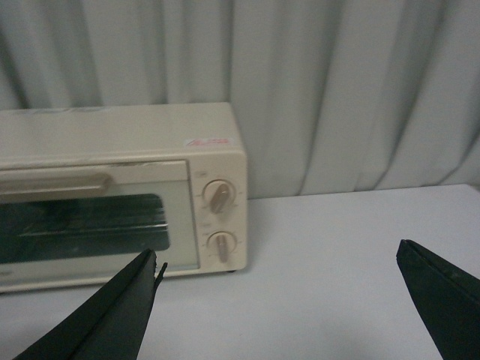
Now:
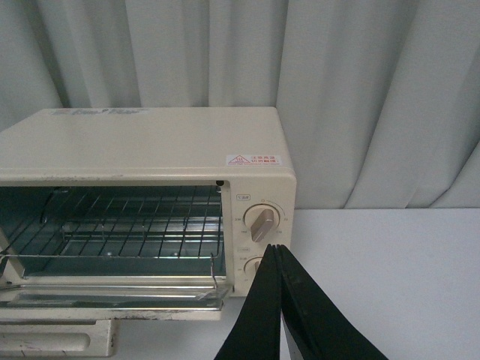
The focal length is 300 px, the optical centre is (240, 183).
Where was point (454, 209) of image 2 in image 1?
[394, 190]
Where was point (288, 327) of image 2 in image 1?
on the gripper
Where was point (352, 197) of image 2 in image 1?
[305, 184]
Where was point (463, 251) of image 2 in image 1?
[400, 223]
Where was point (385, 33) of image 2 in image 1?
[318, 35]
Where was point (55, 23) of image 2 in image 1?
[12, 26]
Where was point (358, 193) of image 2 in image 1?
[309, 179]
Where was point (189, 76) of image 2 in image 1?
[147, 75]
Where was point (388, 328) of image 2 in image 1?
[338, 289]
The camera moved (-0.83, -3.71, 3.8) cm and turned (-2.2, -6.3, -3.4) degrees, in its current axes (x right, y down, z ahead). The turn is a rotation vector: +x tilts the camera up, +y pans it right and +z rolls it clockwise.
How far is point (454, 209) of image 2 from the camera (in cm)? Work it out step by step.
Match in image 1: (394, 190)
Lens distortion: small
With the camera's turn undone = (394, 190) rotated by (2.2, 6.3, 3.4) degrees = (438, 189)
Parallax in y = 189 - 209 = -20 px
Pixels from centre = 189 - 183 = 6 px
Depth = (focal length * move down - pixels from centre * move ahead) / parallax = (300 * (-3.71) - 6 * 3.8) / (-20) = (-1113 - 22.8) / (-20) = -1135.8 / (-20) = 56.8 cm
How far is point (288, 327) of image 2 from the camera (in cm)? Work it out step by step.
Match in image 1: it moves with the camera, so can't triangulate
Estimated depth: about 8.3 cm
